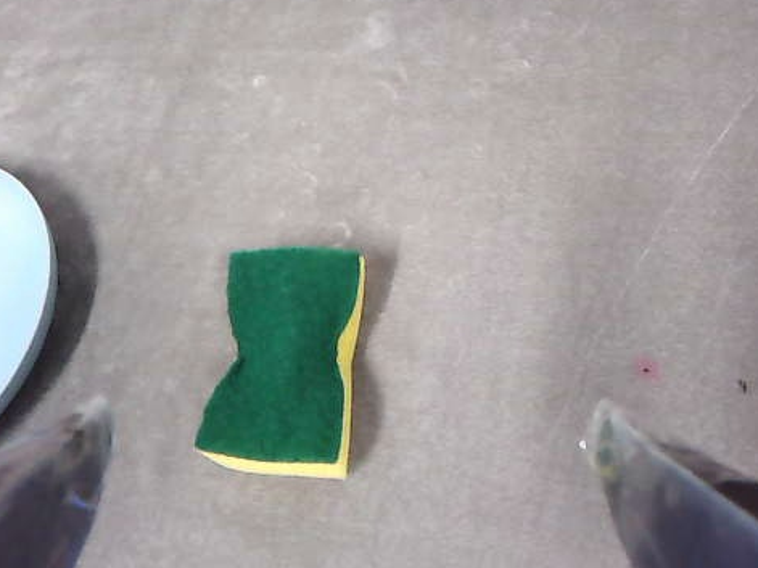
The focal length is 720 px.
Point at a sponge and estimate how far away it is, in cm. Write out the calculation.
Location: (276, 414)
Opposite edges: (269, 474), (290, 248)
Size in the image = sqrt((290 - 269)^2 + (474 - 248)^2) = 227 px
Actual size: about 10.3 cm
Depth = focal length * actual size / size in the image = 720 * 10.3 / 227 = 32.7 cm
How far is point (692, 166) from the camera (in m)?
0.345
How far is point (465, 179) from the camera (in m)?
0.374
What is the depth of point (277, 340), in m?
0.326
